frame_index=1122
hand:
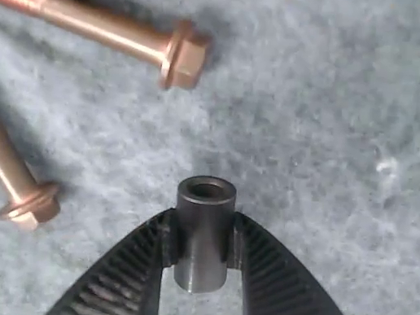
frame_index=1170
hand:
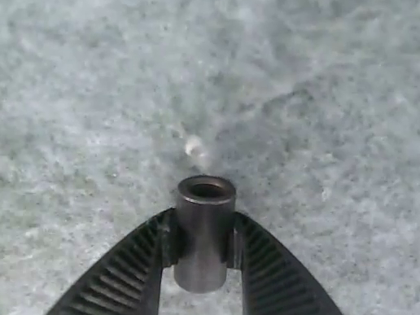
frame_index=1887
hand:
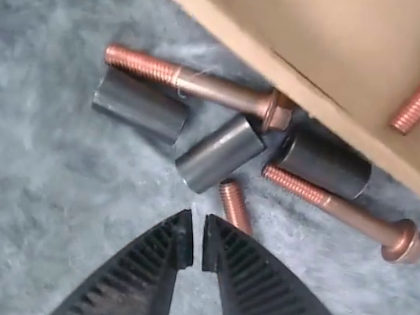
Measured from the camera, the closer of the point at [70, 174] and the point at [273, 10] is the point at [273, 10].
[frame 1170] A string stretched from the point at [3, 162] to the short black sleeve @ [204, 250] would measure 0.07m.
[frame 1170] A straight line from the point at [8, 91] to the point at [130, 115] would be 0.04m long.
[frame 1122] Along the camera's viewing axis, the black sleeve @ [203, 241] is 0.11m out.
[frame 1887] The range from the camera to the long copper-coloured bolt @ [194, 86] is 0.14m.
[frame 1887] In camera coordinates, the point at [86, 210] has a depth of 0.17m.
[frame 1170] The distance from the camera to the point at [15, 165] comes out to 0.12m.
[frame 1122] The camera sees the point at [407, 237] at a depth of 0.13m.
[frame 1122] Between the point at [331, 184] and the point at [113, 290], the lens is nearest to the point at [113, 290].
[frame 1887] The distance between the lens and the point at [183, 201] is 0.16m.
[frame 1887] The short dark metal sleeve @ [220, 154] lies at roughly 0.14m from the camera.
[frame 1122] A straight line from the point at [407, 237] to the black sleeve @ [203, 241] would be 0.08m long.
